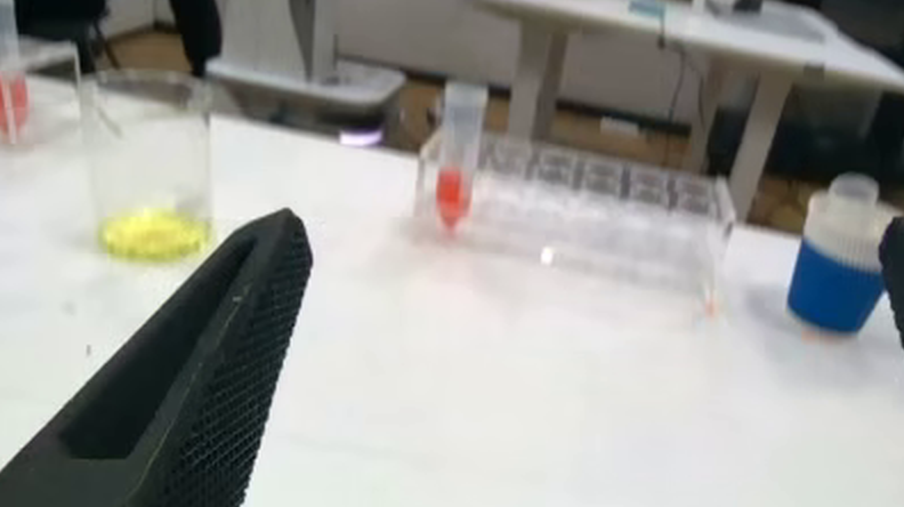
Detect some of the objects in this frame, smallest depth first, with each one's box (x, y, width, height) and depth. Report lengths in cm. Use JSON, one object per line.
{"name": "glass beaker", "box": [84, 71, 128, 192], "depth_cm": 44.7}
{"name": "plastic centrifuge tube", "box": [436, 82, 53, 149], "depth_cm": 53.3}
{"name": "red object", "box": [436, 169, 34, 62], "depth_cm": 57.1}

